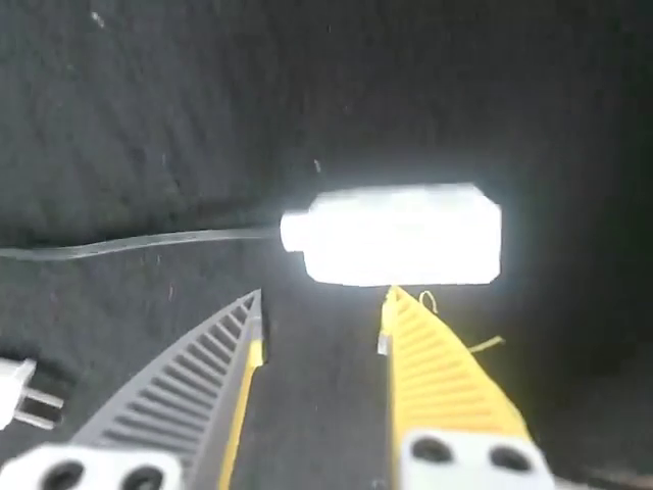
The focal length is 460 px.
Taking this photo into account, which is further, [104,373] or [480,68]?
[104,373]

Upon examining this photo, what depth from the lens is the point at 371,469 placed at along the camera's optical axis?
0.178 metres

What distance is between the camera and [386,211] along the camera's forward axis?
123 mm

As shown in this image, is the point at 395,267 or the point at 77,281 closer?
the point at 395,267

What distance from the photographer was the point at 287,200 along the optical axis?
14.5 centimetres

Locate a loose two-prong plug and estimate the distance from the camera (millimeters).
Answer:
[20,394], 161 millimeters

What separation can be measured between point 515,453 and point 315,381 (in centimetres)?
10.0

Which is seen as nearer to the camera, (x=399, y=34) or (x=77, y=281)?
(x=399, y=34)

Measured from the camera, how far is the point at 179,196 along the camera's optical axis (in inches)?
5.76

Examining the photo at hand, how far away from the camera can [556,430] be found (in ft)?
0.551

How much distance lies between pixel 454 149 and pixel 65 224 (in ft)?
0.409

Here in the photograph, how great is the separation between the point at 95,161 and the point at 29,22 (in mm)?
42

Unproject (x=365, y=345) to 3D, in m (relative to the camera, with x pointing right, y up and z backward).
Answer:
(0.018, -0.037, -0.161)

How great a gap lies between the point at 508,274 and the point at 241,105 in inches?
3.90

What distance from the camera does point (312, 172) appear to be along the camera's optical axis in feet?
0.467

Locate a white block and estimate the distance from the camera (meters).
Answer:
(394, 235), 0.122 meters

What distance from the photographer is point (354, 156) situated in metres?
0.140

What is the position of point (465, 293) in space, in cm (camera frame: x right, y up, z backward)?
(5.0, -1.8, -15.3)

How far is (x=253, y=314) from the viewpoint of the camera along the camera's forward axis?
116mm
